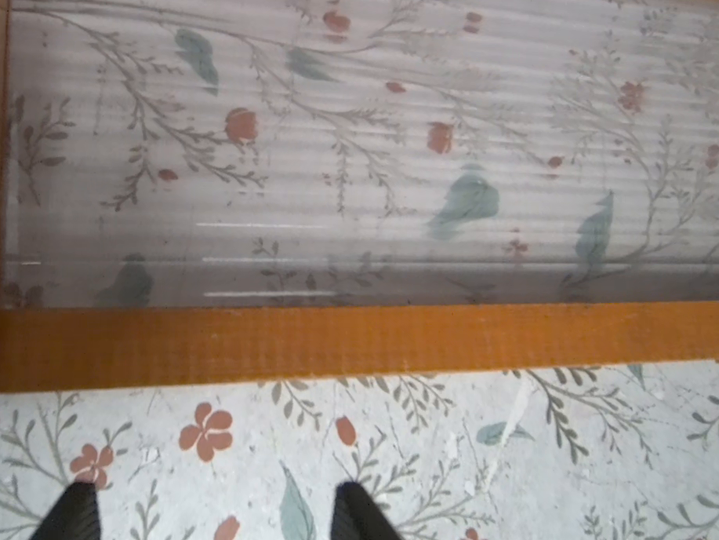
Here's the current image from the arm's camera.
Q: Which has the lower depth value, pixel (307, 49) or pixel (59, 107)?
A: Pixel (59, 107).
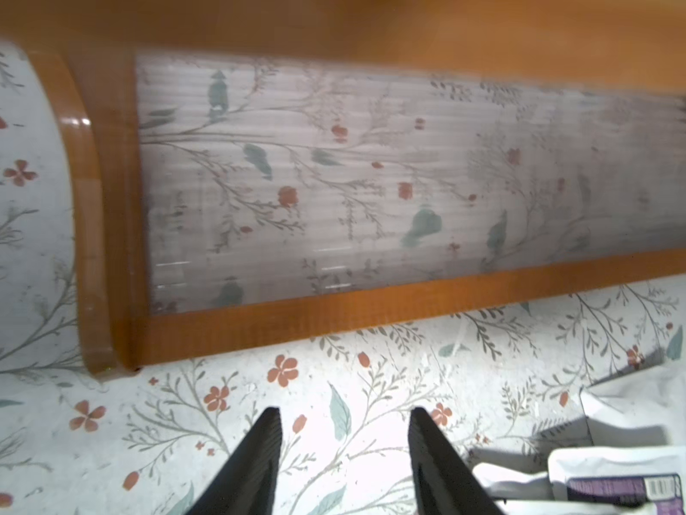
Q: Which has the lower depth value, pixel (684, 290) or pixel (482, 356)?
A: Pixel (482, 356).
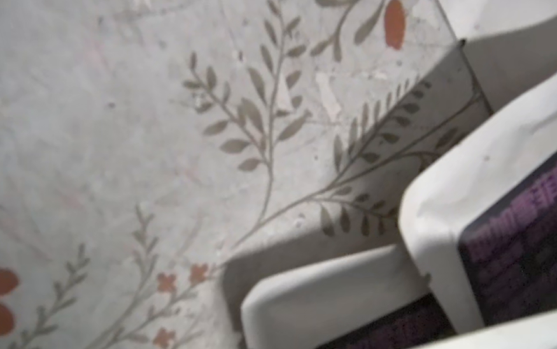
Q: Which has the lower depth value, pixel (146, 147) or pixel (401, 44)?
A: Pixel (146, 147).
